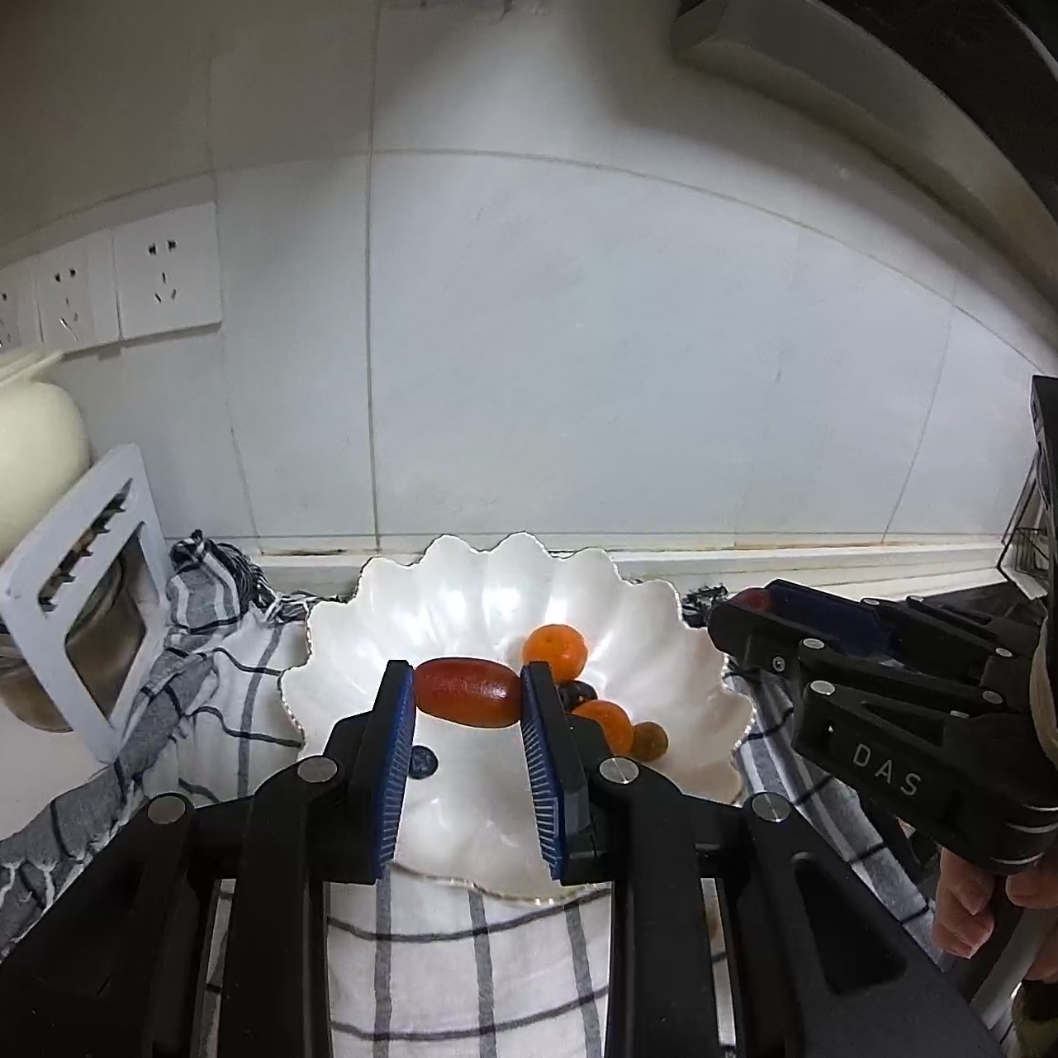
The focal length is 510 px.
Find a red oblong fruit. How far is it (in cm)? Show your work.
Position in the image: (461, 690)
Edges: (463, 724), (471, 658)
Span in pixels = sqrt((471 - 463)**2 + (724 - 658)**2) = 66 px
Real span ~ 1.7 cm
Distance from the camera = focal length * real span / span in pixels = 510 * 1.7 / 66 = 13.1 cm
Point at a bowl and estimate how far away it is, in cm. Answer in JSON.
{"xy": [461, 601], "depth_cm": 39.3}
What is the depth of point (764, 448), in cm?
39.9
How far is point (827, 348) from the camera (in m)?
0.345
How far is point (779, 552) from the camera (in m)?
0.459
